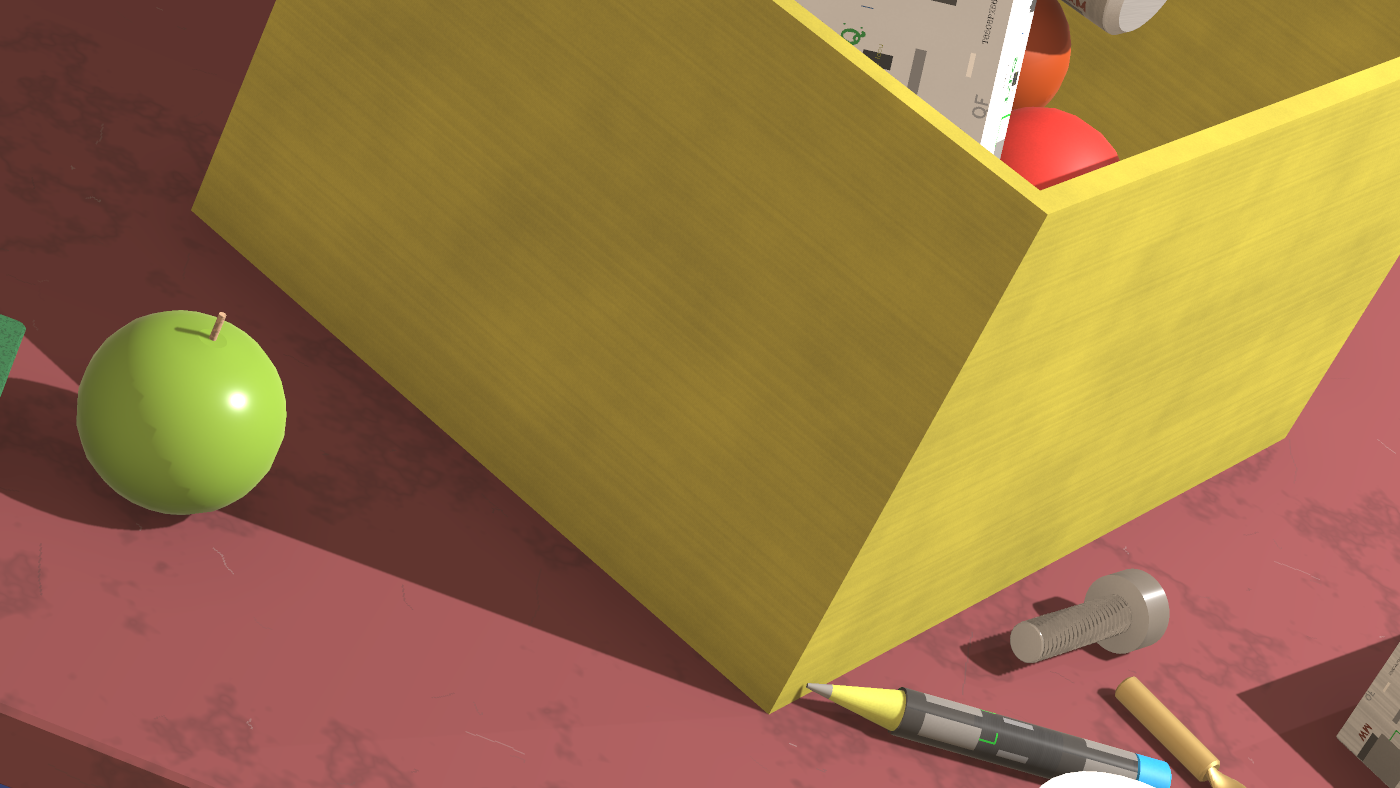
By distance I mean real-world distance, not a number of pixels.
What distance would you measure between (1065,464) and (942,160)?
8.32 inches

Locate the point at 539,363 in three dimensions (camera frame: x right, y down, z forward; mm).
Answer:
(-57, -11, 1285)

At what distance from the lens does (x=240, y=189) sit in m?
1.350

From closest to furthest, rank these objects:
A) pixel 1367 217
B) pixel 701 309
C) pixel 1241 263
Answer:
pixel 701 309, pixel 1241 263, pixel 1367 217

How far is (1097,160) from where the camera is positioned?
1.424 meters

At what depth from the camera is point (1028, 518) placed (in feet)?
4.438

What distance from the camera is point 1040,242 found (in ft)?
3.811

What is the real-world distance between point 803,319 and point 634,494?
0.103 metres

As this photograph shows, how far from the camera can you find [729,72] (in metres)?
1.208

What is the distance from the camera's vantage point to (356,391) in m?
1.316

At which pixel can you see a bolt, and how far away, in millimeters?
[1102,619], 1359 millimeters

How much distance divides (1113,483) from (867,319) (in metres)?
0.244

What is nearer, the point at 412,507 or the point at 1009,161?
the point at 412,507

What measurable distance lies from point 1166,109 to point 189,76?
42.0 centimetres

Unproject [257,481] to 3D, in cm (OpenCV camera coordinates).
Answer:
(-14.7, 2.9, 120.4)

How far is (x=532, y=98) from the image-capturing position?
1.259 metres

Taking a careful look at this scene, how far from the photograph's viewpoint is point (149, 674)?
1.145 m

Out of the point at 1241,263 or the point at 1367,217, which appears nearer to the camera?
the point at 1241,263
